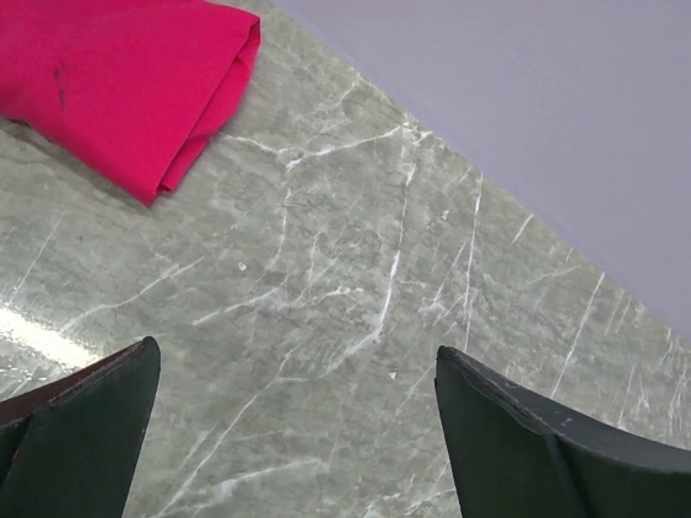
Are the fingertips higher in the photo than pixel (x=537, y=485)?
yes

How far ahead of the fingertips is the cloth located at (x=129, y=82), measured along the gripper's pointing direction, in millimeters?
267mm

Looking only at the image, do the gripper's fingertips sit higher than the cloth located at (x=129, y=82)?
no

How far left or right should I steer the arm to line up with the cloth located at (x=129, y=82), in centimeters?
left: 13.6cm

